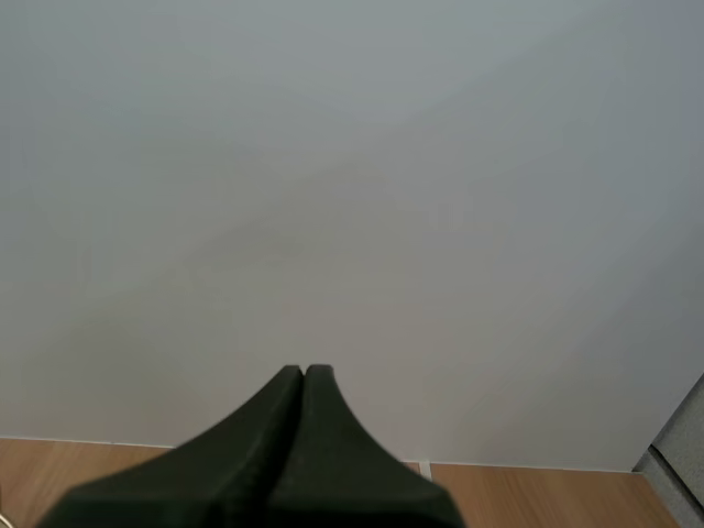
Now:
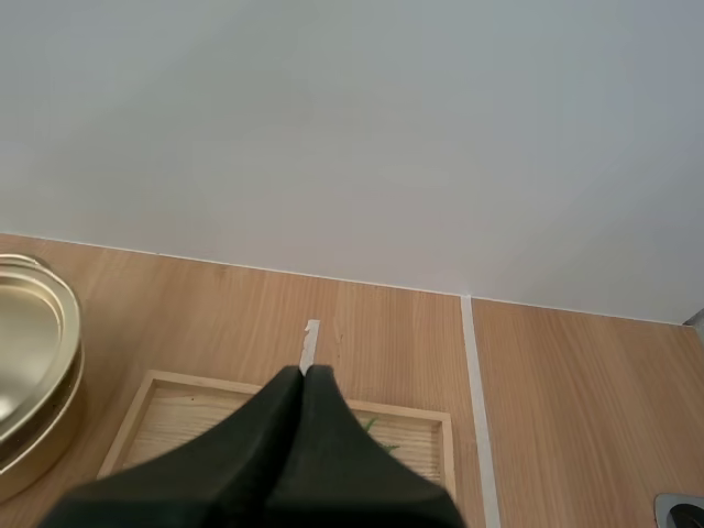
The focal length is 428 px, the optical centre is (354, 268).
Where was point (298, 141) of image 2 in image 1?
[257, 333]
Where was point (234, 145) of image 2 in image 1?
[198, 339]
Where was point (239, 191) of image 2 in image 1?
[201, 379]
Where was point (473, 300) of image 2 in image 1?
[432, 466]
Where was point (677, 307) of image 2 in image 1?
[621, 455]
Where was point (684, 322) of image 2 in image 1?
[633, 469]
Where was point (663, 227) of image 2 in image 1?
[585, 383]
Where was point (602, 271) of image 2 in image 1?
[544, 427]
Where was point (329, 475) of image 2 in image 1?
on the gripper
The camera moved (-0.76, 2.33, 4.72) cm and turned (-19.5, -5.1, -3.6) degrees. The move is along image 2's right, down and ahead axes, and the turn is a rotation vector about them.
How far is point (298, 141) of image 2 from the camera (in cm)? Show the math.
Same point in image 1: (257, 333)
Lens distortion: small
With the camera's turn undone = (257, 333) rotated by (19.5, 5.1, 3.6) degrees = (297, 181)
Disparity in y = 181 - 141 = 40 px
Pixels from centre = 181 - 268 = -87 px
Depth = (focal length * move down - pixels from centre * move ahead) / disparity = (428 * 2.33 - (-87) * 4.72) / 40 = (997.24 - (-410.64)) / 40 = 1407.88 / 40 = 35.2 cm
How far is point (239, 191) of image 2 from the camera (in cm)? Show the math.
Same point in image 1: (201, 379)
Lens distortion: small
With the camera's turn undone = (201, 379) rotated by (19.5, 5.1, 3.6) degrees = (244, 222)
Disparity in y = 222 - 191 = 31 px
Pixels from centre = 222 - 268 = -46 px
Depth = (focal length * move down - pixels from centre * move ahead) / disparity = (428 * 2.33 - (-46) * 4.72) / 31 = (997.24 - (-217.12)) / 31 = 1214.36 / 31 = 39.2 cm
